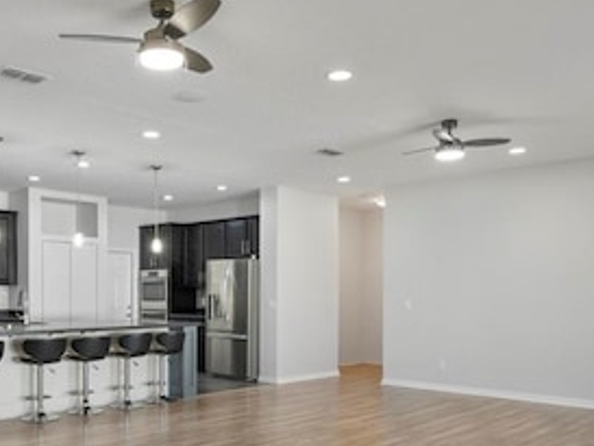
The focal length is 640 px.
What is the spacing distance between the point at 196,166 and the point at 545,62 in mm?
4403

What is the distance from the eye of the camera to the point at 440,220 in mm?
9152

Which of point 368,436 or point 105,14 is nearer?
point 105,14

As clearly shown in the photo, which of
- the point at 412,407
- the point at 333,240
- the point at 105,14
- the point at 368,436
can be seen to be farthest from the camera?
the point at 333,240

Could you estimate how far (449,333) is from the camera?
8.92m

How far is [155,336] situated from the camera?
722 centimetres

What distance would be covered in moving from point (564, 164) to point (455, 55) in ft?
14.2

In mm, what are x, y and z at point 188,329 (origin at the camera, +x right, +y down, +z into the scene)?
(-1355, 1321, 7668)

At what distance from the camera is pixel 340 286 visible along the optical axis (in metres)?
12.0

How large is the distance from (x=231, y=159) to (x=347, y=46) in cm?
354

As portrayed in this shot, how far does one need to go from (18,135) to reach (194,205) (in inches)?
209

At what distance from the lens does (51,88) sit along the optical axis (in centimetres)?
485

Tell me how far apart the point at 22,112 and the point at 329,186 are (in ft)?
16.4

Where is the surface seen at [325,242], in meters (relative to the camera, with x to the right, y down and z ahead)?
(0.40, 0.35, 10.27)

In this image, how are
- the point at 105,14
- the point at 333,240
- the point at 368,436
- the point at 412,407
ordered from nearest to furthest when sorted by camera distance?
the point at 105,14 → the point at 368,436 → the point at 412,407 → the point at 333,240

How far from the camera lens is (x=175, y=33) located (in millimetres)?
3435

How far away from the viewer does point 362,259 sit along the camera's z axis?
1248cm

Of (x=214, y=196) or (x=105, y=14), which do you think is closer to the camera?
(x=105, y=14)

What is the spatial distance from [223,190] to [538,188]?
436 cm

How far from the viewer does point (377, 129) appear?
20.9ft

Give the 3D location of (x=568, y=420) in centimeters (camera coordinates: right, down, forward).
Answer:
(279, 209, 684)

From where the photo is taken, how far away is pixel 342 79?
4901 millimetres

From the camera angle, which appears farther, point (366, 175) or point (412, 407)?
point (366, 175)
